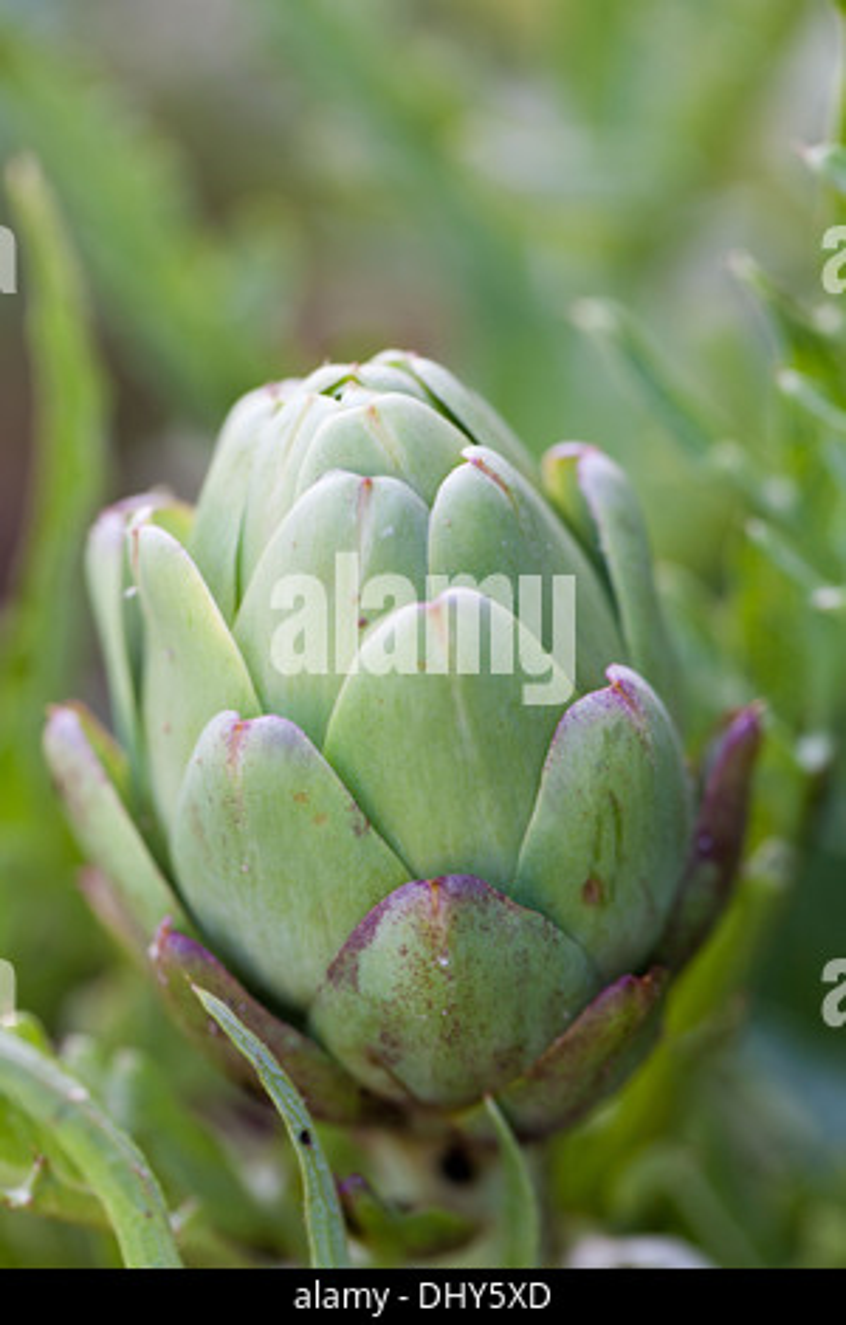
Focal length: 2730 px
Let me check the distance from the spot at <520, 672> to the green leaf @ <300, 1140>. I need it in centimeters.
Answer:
6.1
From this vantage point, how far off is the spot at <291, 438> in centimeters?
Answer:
33.4
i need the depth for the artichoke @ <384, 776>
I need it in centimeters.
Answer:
32.1
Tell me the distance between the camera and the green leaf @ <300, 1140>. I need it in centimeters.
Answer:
32.1
